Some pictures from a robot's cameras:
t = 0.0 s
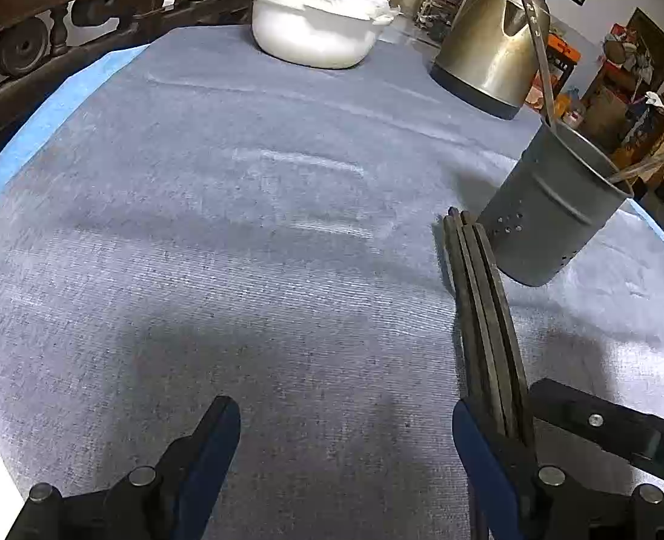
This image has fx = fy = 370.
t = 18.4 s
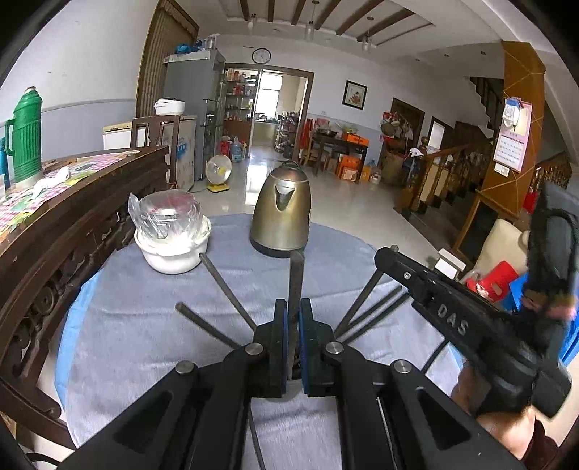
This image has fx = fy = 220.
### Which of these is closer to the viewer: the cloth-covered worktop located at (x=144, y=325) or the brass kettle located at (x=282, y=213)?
the cloth-covered worktop

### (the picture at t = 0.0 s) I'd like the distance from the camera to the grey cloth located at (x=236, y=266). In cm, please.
18.2 cm

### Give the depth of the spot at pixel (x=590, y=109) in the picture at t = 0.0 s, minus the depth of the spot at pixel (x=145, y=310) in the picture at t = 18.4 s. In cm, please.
317.4 cm

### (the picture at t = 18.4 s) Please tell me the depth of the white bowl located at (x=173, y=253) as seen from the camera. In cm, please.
38.5 cm

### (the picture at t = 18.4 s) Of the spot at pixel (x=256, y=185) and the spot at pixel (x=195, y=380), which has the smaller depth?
the spot at pixel (x=195, y=380)

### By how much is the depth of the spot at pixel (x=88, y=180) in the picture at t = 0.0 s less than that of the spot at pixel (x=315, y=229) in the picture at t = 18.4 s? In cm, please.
54.3 cm

